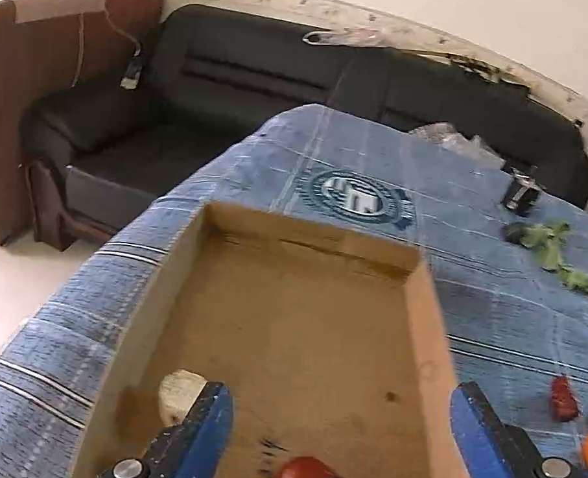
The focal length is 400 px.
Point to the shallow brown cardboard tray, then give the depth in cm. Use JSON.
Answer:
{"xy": [429, 366], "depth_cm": 27.1}

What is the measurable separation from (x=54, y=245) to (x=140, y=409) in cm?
142.8

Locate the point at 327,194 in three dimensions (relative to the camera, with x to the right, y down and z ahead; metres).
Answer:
(0.040, -0.054, 0.484)

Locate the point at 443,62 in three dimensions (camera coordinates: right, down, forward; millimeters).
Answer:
(557, -707, 1378)

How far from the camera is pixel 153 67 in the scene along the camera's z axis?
1475 mm

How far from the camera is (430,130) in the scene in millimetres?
1206

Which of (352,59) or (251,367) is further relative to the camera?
(352,59)

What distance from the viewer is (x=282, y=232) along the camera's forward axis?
357mm

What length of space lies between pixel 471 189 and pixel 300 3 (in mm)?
1290

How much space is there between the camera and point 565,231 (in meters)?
0.555

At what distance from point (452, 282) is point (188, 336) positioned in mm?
271

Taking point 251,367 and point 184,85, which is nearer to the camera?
point 251,367

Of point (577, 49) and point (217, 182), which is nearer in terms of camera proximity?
point (217, 182)

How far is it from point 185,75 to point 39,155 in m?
0.640

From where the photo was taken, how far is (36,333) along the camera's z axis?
23.3cm

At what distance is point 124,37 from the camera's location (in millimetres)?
1403

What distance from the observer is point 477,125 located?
1295mm

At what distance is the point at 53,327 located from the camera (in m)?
0.237
